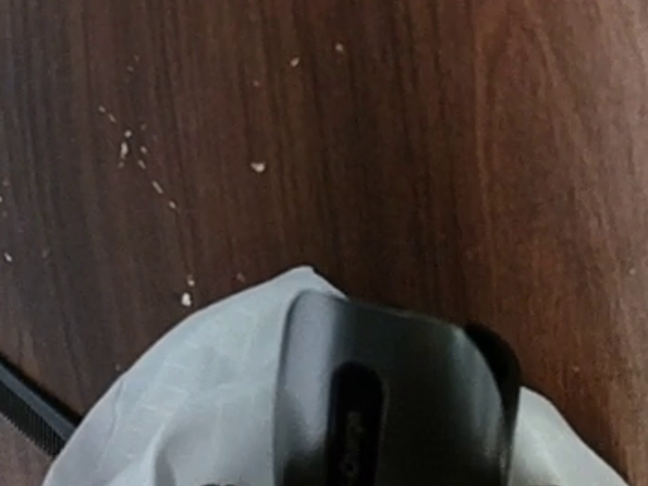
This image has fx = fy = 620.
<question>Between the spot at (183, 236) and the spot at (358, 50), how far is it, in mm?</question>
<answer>About 71 mm.</answer>
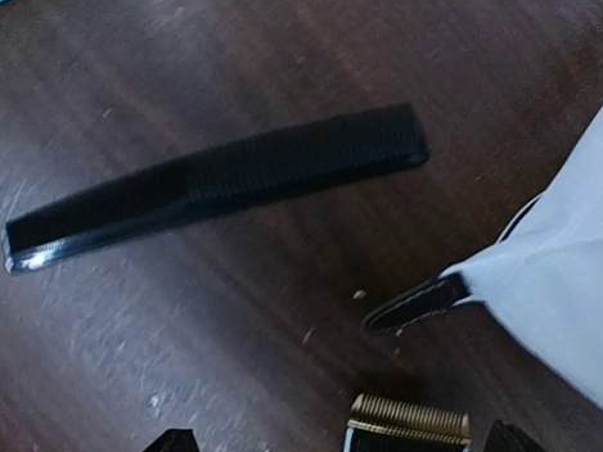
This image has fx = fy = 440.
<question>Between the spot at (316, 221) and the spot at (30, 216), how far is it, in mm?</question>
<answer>About 114 mm.</answer>
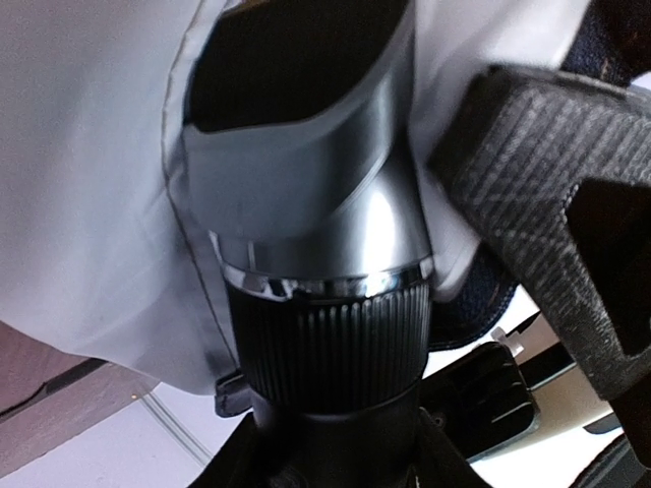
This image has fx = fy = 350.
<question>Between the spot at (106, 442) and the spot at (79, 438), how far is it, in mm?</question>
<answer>About 61 mm.</answer>
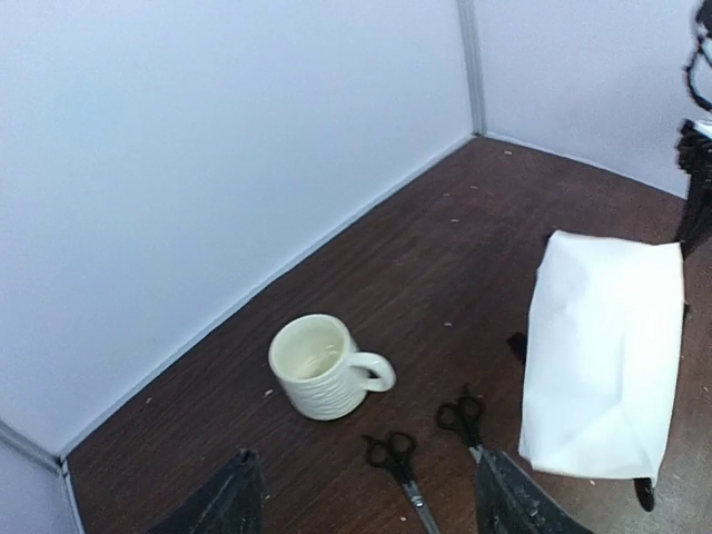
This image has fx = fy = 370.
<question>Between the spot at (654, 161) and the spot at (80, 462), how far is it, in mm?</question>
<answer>About 1176 mm.</answer>
